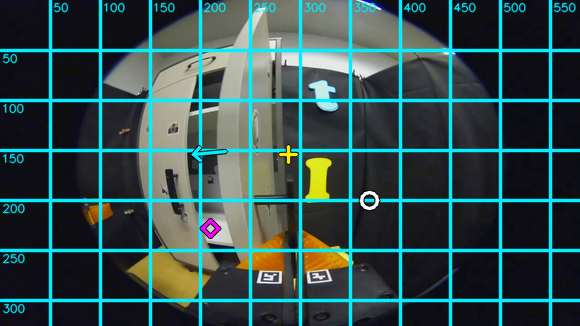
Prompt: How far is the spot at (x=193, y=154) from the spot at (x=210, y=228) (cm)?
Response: ~35.1cm.

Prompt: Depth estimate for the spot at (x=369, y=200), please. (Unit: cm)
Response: ~72.2cm.

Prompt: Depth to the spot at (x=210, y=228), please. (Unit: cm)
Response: ~37.9cm.

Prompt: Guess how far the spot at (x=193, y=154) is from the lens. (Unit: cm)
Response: ~46.5cm.

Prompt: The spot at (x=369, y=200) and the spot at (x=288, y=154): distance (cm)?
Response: ~58.0cm.

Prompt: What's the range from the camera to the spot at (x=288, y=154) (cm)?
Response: ~65.7cm.

